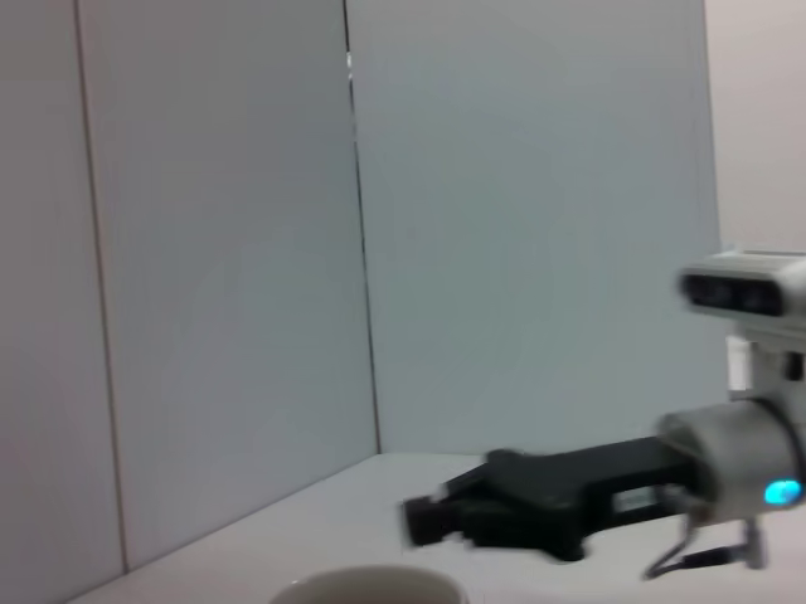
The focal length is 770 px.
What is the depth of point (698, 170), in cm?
75.6
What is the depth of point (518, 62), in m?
0.832
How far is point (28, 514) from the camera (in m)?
0.525
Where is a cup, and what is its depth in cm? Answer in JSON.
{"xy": [379, 584], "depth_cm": 32.0}
